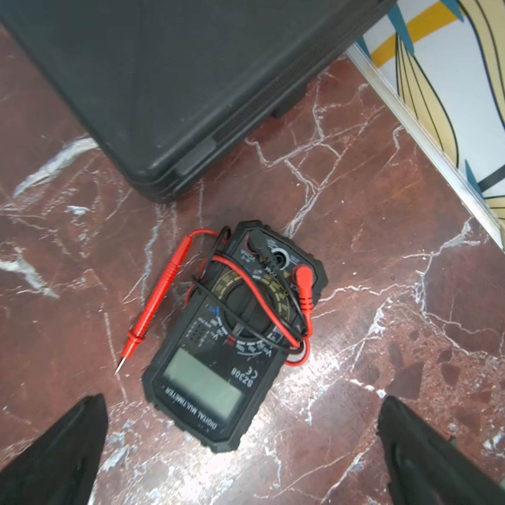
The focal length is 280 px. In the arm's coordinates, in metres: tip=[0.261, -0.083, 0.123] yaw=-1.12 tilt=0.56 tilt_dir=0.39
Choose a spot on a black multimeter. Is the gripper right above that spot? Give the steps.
Black multimeter: pixel (209, 376)
Where the gripper would land: (234, 356)
Gap right in the picture ~ -0.015 m
Gap up in the picture ~ -0.010 m
Picture right, in the arm's axes = (cos(yaw), sin(yaw)) = (cos(-1.12), sin(-1.12)) = (0.436, -0.900)
Picture up, in the arm's axes = (-sin(yaw), cos(yaw)) = (0.900, 0.436)
Move = gap right * picture right + gap up * picture up = -0.015 * (0.436, -0.900) + (-0.010) * (0.900, 0.436) = (-0.016, 0.009) m
New position = tip + move = (0.261, -0.083) + (-0.016, 0.009) = (0.245, -0.074) m
Distance to move = sqrt((-0.016)**2 + 0.009**2) = 0.018 m
Lined up (within 0.02 m)? 0.018 < 0.02, so yes
